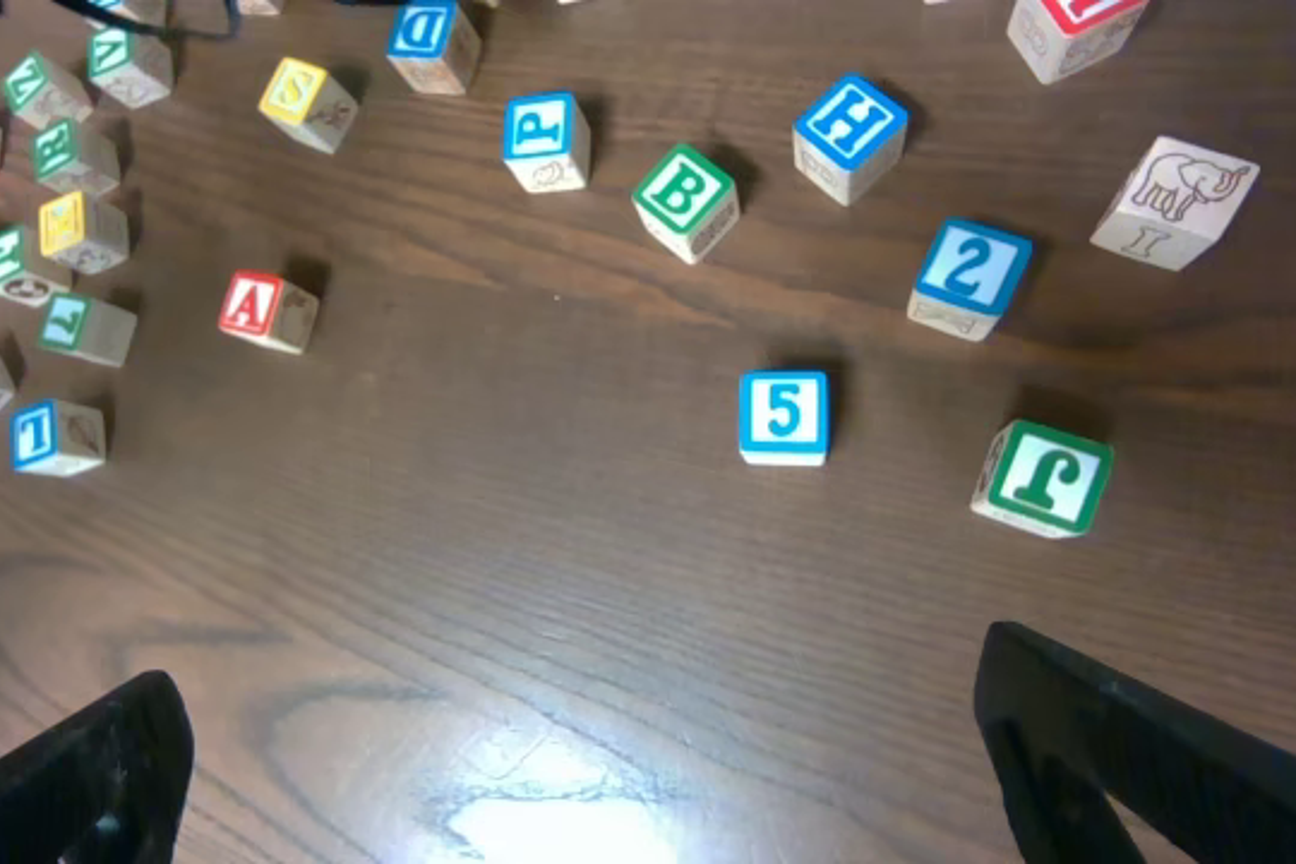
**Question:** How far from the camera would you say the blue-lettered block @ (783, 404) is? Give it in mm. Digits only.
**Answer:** 276

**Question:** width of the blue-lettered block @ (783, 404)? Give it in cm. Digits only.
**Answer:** 3.0

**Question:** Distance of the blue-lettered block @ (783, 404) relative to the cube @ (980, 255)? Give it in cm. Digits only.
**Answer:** 8.2

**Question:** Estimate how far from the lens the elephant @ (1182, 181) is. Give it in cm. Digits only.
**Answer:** 24.9

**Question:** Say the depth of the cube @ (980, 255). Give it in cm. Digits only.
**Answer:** 26.4

